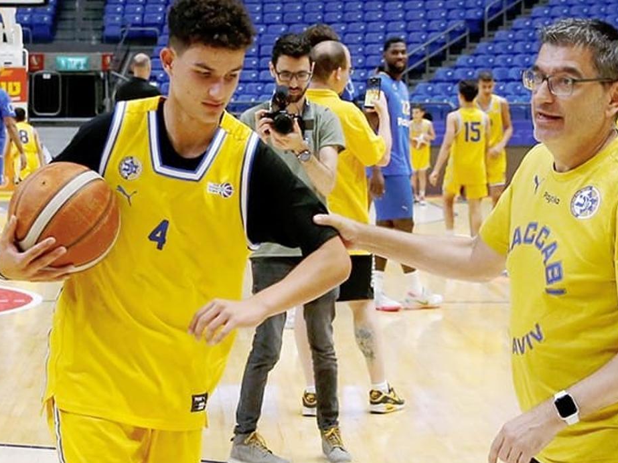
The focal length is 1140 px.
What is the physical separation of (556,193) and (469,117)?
964 cm

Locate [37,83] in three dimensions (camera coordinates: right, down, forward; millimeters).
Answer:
(-5278, -2866, 22332)

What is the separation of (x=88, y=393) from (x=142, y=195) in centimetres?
51

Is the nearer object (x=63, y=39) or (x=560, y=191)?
(x=560, y=191)

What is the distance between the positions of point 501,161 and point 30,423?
7648 mm

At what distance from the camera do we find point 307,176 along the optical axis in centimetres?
510

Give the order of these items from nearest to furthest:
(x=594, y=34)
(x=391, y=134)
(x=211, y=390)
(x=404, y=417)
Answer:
(x=594, y=34), (x=211, y=390), (x=404, y=417), (x=391, y=134)

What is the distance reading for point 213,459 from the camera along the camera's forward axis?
17.0ft

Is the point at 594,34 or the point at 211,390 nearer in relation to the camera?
the point at 594,34

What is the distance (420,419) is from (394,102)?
281 centimetres

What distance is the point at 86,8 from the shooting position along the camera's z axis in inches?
986

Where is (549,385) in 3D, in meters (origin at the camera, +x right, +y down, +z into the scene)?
(0.55, 0.35, 2.57)

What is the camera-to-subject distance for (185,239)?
287cm

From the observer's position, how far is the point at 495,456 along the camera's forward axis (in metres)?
2.38

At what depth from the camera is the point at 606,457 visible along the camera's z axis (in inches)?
97.0

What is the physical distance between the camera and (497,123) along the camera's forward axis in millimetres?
12827

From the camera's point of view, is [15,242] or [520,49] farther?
[520,49]

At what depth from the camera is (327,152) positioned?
16.7ft

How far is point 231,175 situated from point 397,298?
6.72 metres

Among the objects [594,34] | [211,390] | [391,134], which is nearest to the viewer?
[594,34]

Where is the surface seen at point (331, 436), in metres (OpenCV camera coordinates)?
(0.10, 0.93, 5.17)

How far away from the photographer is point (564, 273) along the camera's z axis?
2.51 meters

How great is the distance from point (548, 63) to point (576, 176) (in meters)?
0.26
